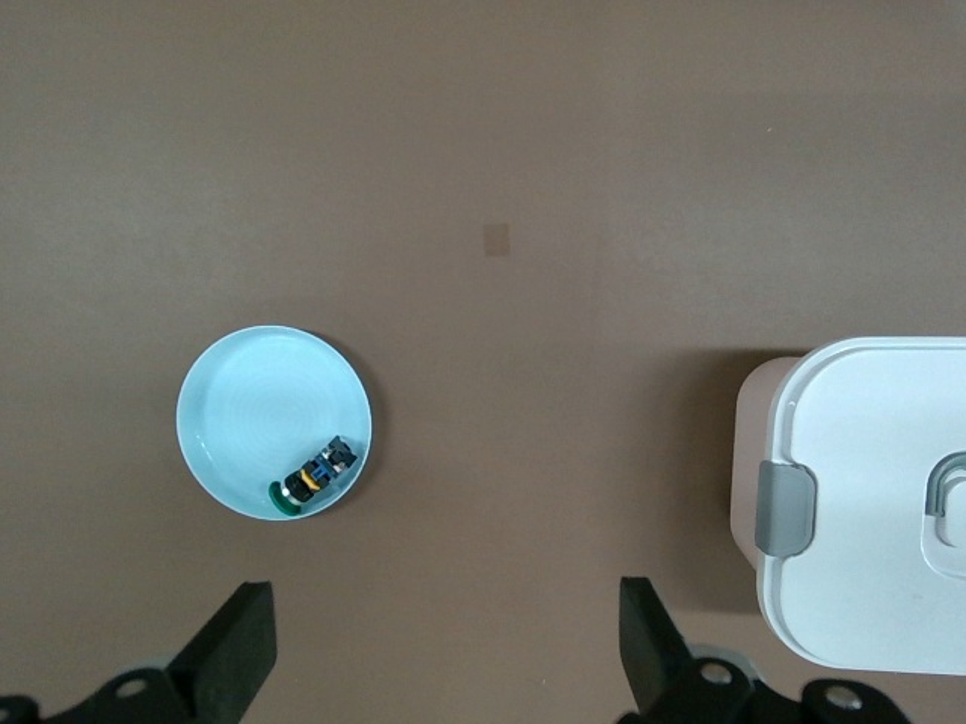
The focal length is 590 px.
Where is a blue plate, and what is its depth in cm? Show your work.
Position in the image: (269, 392)
Edges: (177, 423), (370, 423)
Span in pixels = 370 - 177 = 193 px
Physical span ≈ 18.4 cm
Distance from the camera = focal length * physical span / span in pixels = 590 * 18.4 / 193 = 56.2 cm
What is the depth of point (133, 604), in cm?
58.7
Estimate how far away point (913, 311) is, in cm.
53.5
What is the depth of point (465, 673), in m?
0.581
